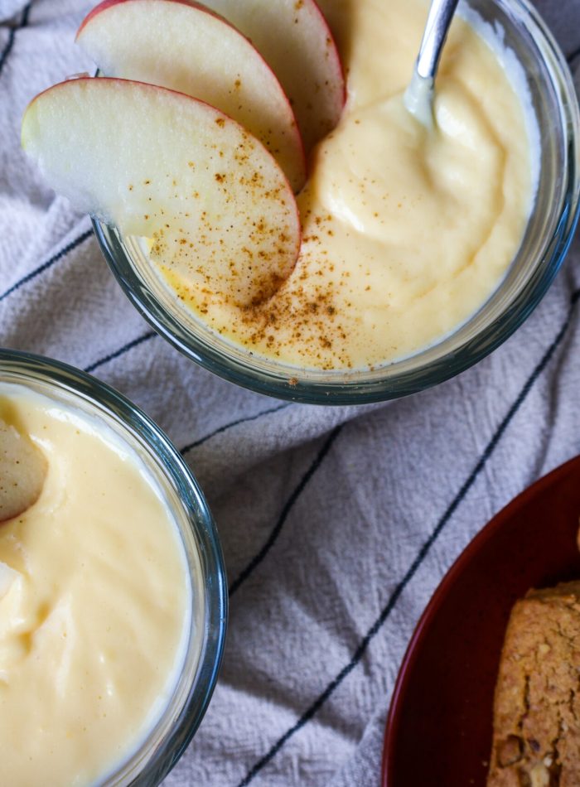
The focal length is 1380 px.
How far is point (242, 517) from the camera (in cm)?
34.0
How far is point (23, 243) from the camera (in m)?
0.340
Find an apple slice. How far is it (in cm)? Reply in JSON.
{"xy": [169, 180], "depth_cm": 28.2}
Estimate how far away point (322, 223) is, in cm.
29.1
